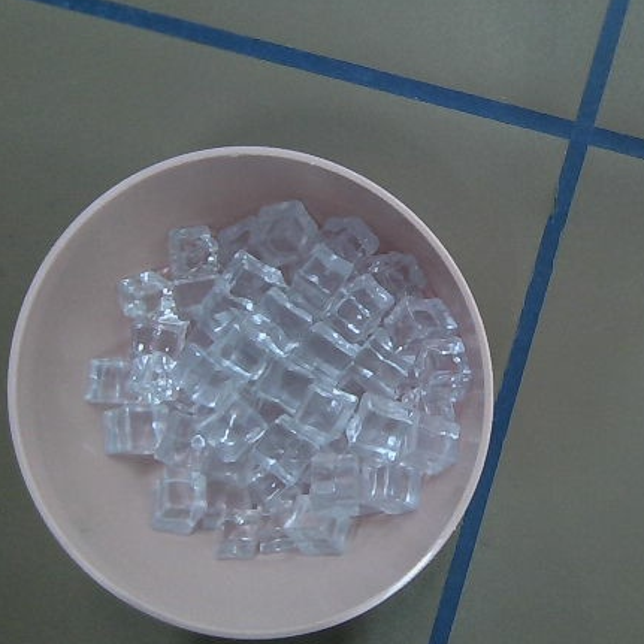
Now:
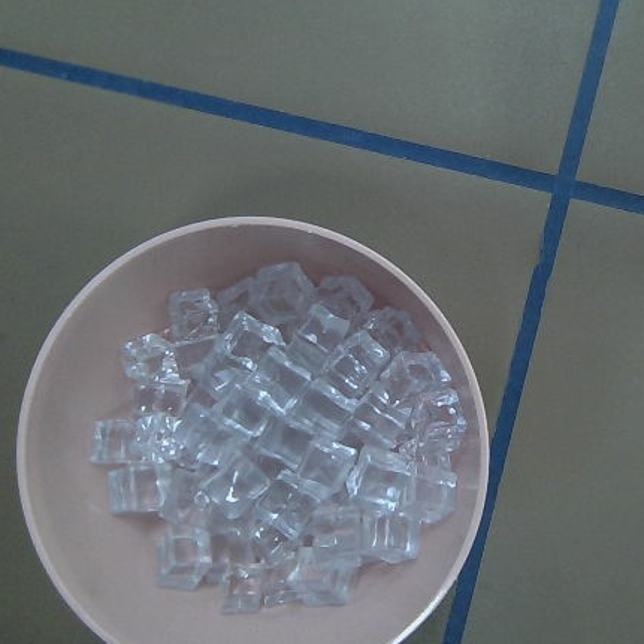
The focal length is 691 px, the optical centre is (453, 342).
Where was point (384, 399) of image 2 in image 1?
[387, 346]
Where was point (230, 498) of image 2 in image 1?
[226, 441]
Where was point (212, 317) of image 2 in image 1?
[212, 256]
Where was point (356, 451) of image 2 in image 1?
[357, 398]
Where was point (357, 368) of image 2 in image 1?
[360, 312]
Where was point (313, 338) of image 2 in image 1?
[314, 279]
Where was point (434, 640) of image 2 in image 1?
[432, 595]
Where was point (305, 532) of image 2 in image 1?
[303, 479]
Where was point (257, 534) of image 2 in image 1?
[254, 479]
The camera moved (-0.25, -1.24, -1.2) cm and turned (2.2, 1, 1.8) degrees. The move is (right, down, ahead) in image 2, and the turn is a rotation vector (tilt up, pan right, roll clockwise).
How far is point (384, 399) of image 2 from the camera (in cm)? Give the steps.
Same point in image 1: (387, 346)
Lens distortion: small
Corrected for the turn = (387, 346) rotated by (-2.2, -1, -1.8) degrees = (375, 375)
Shift in y = 375 - 399 = -24 px
Pixels from centre = 375 - 342 = 33 px
Depth = (focal length * move down - pixels from centre * move ahead) / shift = (691 * (-1.24) - 33 * (-1.2)) / (-24) = (-856.84 - (-39.6)) / (-24) = -817.24 / (-24) = 34.1 cm
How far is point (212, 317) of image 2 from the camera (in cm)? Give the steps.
Same point in image 1: (212, 256)
Lens distortion: small
Corrected for the turn = (212, 256) rotated by (-2.2, -1, -1.8) degrees = (197, 290)
Shift in y = 290 - 317 = -27 px
Pixels from centre = 290 - 342 = -52 px
Depth = (focal length * move down - pixels from centre * move ahead) / shift = (691 * (-1.24) - (-52) * (-1.2)) / (-27) = (-856.84 - 62.4) / (-27) = -919.24 / (-27) = 34.0 cm
